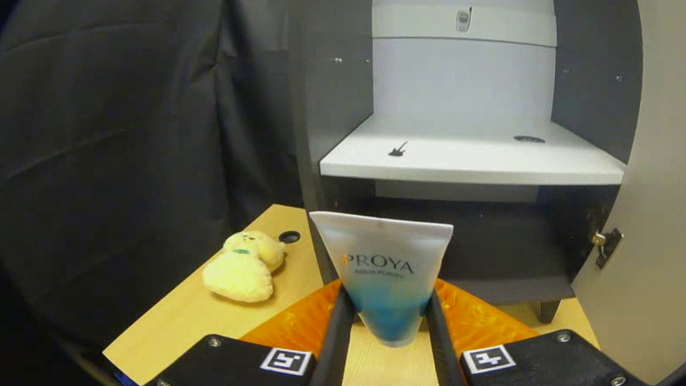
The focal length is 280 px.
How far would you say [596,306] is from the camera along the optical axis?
20.0 centimetres

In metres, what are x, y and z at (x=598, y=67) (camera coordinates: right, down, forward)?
(0.337, -0.185, 0.226)

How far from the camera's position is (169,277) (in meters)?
0.783

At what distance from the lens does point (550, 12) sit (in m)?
0.307

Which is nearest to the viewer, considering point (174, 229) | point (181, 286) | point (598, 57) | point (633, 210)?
point (633, 210)

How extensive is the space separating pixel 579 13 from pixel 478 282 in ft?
1.605

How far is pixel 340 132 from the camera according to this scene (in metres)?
0.342

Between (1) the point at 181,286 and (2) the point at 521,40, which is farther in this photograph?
(1) the point at 181,286

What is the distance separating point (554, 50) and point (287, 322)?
580 mm

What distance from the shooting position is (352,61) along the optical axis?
1.159 ft

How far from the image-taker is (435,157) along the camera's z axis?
0.905 feet

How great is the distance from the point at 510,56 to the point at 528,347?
0.519m

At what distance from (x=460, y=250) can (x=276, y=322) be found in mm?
355

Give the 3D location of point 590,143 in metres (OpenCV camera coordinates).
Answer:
(0.345, -0.070, 0.282)

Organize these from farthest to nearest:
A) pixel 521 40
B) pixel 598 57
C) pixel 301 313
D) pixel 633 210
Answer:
pixel 521 40, pixel 598 57, pixel 633 210, pixel 301 313

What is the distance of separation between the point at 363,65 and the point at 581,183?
365mm

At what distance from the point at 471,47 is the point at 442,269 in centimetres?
42.6

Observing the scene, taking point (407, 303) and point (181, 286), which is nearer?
point (407, 303)

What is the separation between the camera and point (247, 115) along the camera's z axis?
0.867m

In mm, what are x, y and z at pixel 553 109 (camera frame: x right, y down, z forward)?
(383, -168, 396)

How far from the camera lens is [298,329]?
0.330 feet

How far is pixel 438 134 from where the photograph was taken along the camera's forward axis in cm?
35.6

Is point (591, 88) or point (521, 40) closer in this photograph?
point (591, 88)
